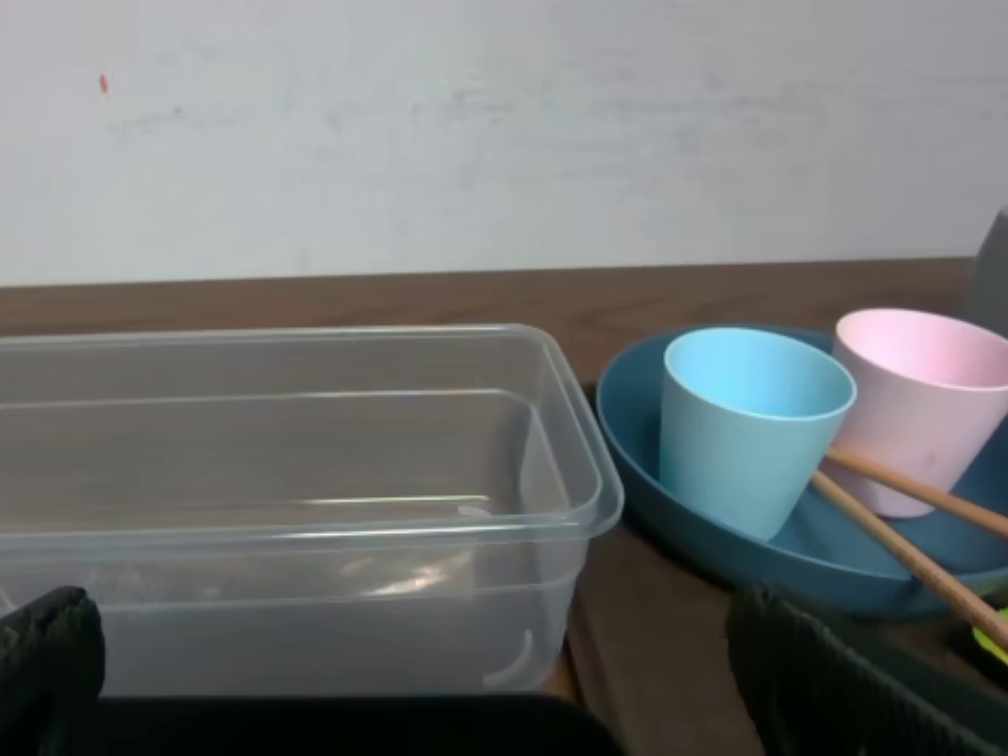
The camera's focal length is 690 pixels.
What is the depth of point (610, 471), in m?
0.223
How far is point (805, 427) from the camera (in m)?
0.266
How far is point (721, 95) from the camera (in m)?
0.544
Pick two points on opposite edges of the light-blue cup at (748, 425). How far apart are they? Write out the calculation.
Actual span: about 7.0 cm
Opposite edges: (663, 383), (819, 461)
Span in pixels = sqrt((819 - 663)^2 + (461 - 383)^2) = 174 px
